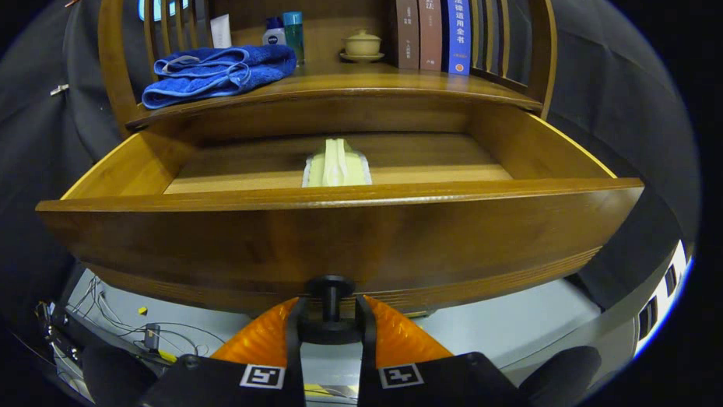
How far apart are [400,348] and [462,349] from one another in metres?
0.88

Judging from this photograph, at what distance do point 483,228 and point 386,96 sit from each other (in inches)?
7.10

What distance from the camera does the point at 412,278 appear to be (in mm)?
135

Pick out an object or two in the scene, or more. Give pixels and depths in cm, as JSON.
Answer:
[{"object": "drawer knob", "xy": [330, 292], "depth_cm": 12.3}]

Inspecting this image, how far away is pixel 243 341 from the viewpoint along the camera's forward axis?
0.08 metres

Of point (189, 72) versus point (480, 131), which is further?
point (480, 131)

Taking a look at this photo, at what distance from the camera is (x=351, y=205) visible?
0.10 m

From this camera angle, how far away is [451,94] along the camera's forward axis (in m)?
0.23

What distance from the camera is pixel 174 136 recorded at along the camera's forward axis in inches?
11.50

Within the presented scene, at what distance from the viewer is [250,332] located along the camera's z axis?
89 millimetres

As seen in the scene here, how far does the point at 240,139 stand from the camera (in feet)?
1.25

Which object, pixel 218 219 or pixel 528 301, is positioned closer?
pixel 218 219

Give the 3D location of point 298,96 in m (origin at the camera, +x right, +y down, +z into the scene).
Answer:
(-0.059, -0.120, 0.224)

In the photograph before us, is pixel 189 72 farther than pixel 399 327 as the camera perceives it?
Yes

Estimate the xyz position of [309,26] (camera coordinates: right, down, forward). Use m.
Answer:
(-0.099, -0.439, 0.414)

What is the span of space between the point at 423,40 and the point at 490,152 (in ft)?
0.77

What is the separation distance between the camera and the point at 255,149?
35.5cm

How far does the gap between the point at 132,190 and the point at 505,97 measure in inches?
17.83
